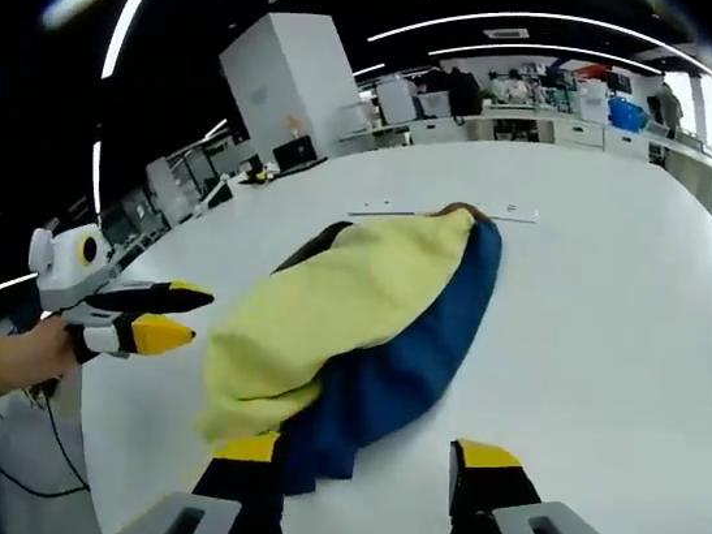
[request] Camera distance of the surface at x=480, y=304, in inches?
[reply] Approximately 7.8 inches
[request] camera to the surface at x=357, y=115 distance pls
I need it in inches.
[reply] Approximately 95.6 inches
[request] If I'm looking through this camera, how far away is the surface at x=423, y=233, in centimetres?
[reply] Approximately 26.0 centimetres
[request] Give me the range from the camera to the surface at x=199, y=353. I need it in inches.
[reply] Approximately 9.8 inches
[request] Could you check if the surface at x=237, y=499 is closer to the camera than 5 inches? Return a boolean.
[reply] True
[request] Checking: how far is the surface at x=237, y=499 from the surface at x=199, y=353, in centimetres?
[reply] Approximately 23.9 centimetres
